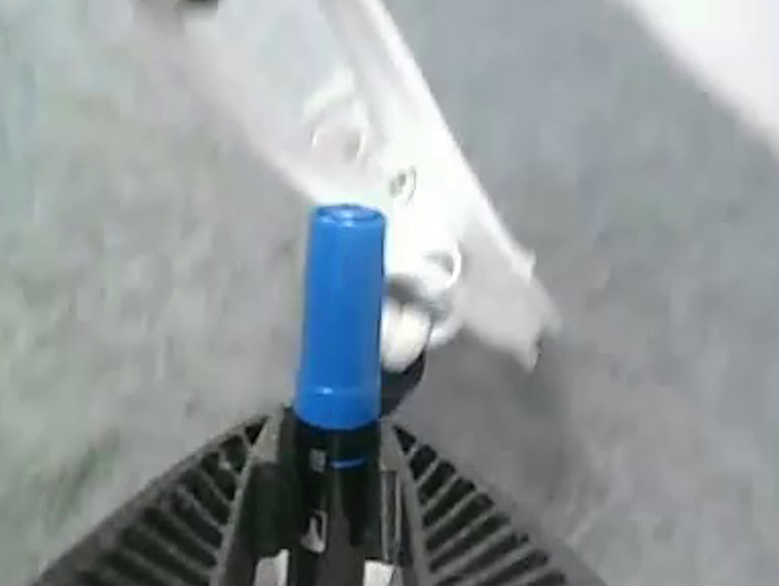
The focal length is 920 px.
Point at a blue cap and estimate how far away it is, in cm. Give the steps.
Position in the image: (337, 388)
Endpoints: (335, 430), (346, 205)
Size in the image = √((346 - 335)² + (430 - 205)²) = 225 px
Actual size ≈ 3.0 cm
Distance from the camera = focal length × actual size / size in the image = 920 × 3.0 / 225 = 12.3 cm
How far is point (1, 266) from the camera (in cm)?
33.4
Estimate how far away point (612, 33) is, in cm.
50.2
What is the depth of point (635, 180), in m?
0.438
